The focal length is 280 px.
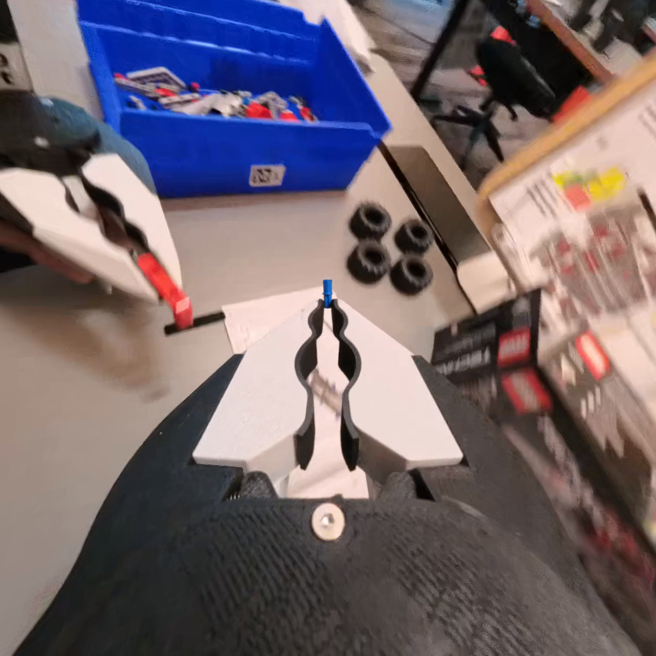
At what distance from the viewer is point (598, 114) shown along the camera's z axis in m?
0.28

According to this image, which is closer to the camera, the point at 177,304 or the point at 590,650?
the point at 590,650

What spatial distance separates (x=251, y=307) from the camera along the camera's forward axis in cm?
30.2

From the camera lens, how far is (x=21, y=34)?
1.085 ft

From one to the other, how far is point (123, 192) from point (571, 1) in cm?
223.7

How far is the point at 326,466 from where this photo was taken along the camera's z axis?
0.26 m

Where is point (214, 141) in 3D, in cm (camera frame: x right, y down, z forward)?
(-10.8, -17.7, 26.7)

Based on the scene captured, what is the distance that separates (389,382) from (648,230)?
1.155ft

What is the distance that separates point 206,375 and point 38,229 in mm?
158

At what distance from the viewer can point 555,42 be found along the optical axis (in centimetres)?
121.8

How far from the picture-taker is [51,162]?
167 millimetres

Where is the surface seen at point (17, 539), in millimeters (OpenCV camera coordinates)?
(-206, 141, 187)

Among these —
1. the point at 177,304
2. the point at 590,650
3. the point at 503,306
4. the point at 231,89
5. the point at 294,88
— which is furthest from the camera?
the point at 294,88

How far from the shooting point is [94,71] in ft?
0.93

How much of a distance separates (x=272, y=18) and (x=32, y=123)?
0.36 meters

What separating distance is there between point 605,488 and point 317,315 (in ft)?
0.82

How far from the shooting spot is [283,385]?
0.271ft

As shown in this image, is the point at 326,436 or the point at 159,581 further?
the point at 326,436

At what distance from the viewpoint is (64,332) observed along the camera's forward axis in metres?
0.24

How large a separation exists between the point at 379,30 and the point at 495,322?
10.682ft

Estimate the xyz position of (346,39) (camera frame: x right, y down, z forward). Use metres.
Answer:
(0.031, -0.490, 0.475)

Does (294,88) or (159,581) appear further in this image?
(294,88)

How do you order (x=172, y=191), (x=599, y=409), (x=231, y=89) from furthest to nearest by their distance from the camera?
(x=231, y=89), (x=172, y=191), (x=599, y=409)
